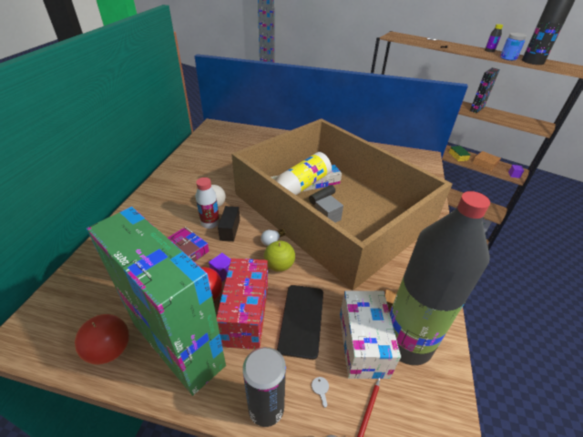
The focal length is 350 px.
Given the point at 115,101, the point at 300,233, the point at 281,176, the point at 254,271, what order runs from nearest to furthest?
the point at 254,271
the point at 300,233
the point at 281,176
the point at 115,101

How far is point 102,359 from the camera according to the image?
52.4 centimetres

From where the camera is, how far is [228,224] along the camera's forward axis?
29.52 inches

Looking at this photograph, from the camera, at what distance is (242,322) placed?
53.0 centimetres

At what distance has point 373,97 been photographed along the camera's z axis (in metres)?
1.032

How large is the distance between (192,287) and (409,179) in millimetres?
599

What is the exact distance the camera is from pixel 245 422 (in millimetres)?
498

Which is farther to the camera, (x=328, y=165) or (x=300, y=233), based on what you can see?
(x=328, y=165)

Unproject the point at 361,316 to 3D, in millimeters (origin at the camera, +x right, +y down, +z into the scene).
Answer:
(111, 156, 553)

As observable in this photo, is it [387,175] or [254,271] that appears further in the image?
[387,175]

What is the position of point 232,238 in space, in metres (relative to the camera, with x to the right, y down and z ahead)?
(-0.128, 0.043, 0.761)

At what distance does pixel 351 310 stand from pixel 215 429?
26.1cm

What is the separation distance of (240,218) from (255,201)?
0.055m

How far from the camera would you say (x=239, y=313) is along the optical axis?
542 millimetres

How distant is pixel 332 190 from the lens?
885mm

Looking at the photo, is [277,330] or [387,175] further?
[387,175]

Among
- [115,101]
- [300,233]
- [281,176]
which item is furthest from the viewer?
[115,101]

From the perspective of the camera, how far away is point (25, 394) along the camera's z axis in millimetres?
774

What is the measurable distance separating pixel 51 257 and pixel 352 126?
88.6 cm

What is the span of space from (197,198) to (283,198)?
189 mm

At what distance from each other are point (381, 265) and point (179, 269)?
1.444 feet

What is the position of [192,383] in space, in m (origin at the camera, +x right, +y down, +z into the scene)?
(-0.144, 0.240, 0.505)

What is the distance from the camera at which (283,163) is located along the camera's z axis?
94.6 cm
